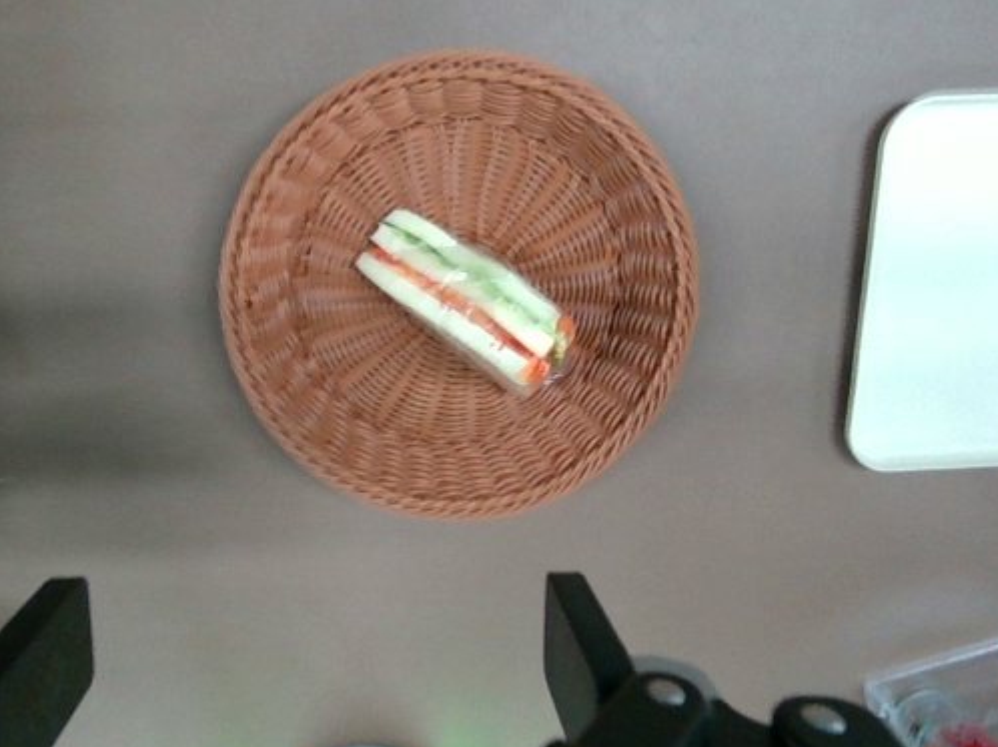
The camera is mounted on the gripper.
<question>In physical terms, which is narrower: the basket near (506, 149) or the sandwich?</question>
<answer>the sandwich</answer>
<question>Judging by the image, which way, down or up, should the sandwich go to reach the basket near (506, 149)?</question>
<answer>up</answer>
